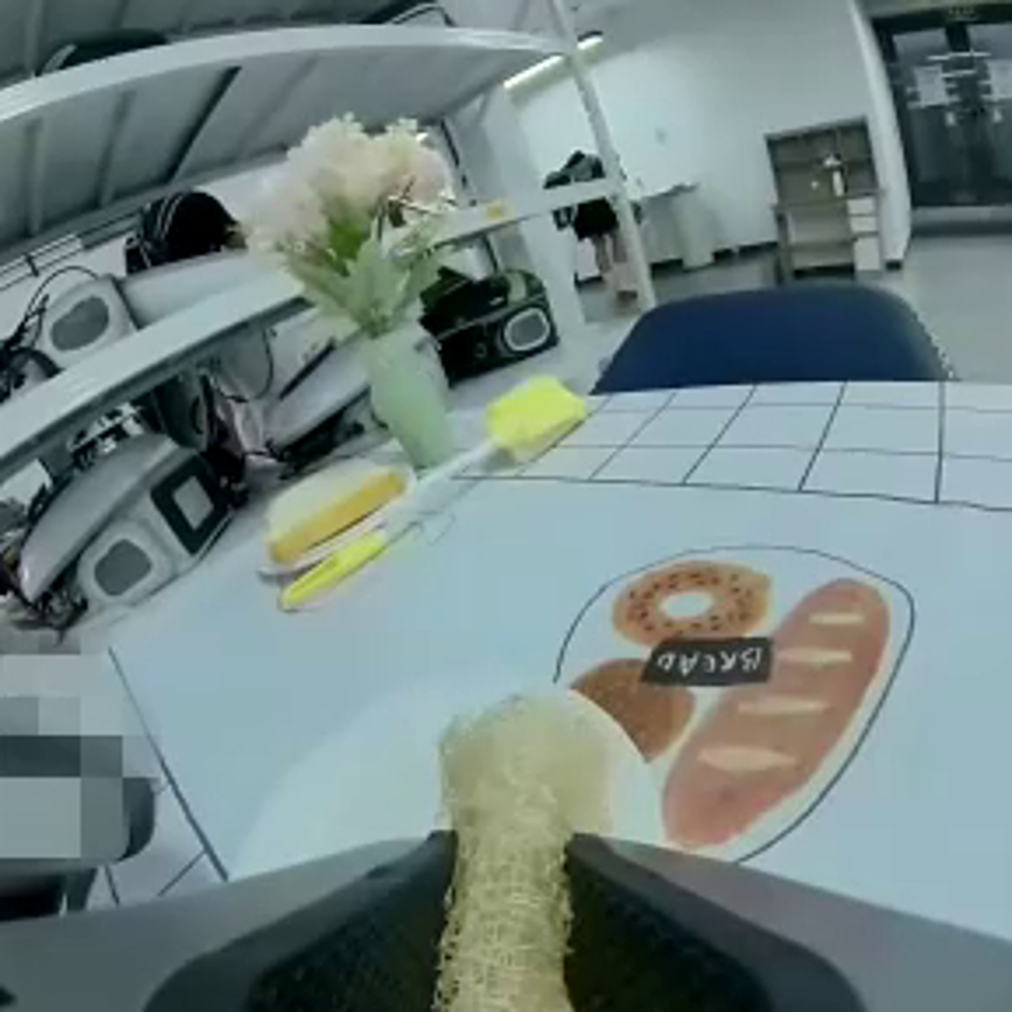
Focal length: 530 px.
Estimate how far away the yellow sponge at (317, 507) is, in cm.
40.1
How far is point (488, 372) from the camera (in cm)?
141.8
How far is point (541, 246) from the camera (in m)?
1.665
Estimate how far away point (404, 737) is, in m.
0.207
